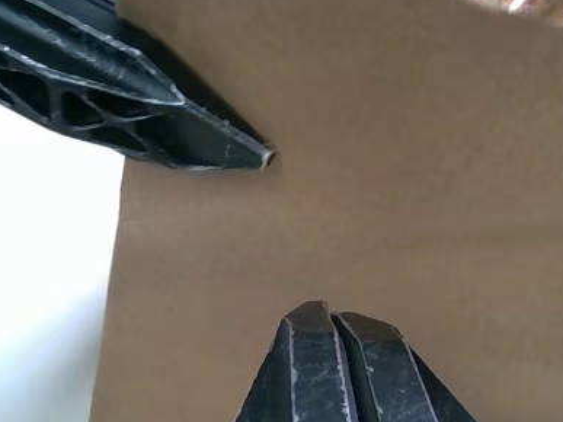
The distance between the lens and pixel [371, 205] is 11 centimeters.
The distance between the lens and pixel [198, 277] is 13 centimeters.
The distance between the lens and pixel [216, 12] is 11 centimeters.
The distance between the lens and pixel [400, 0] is 9 centimeters.
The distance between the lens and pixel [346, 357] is 7 centimeters.
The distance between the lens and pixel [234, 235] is 12 centimeters.
